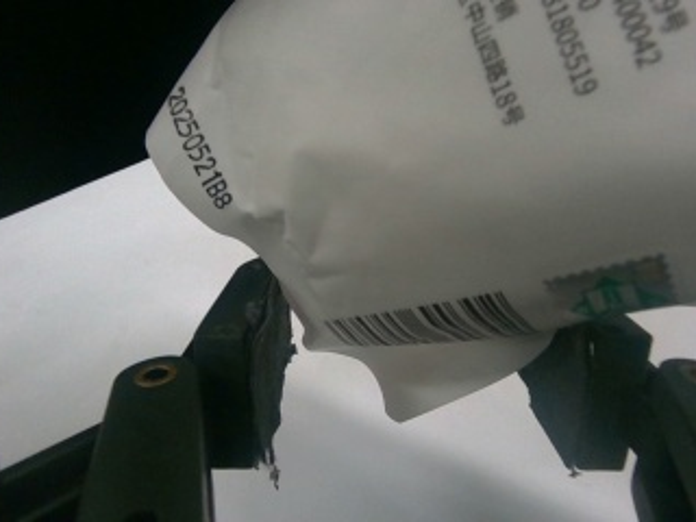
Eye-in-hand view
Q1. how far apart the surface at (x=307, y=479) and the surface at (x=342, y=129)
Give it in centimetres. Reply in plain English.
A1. From the surface at (x=307, y=479) to the surface at (x=342, y=129) it is 12.2 centimetres.

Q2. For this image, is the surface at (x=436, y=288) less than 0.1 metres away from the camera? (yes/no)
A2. yes

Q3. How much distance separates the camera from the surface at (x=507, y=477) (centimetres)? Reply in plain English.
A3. The camera is separated from the surface at (x=507, y=477) by 14.0 centimetres.

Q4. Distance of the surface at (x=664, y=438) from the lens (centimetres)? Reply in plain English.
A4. The surface at (x=664, y=438) lies at roughly 6.1 centimetres from the camera.

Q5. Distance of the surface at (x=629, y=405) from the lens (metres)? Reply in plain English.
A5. The camera is separated from the surface at (x=629, y=405) by 0.071 metres.

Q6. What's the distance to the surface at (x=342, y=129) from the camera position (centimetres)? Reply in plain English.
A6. The surface at (x=342, y=129) is at a depth of 6.3 centimetres.

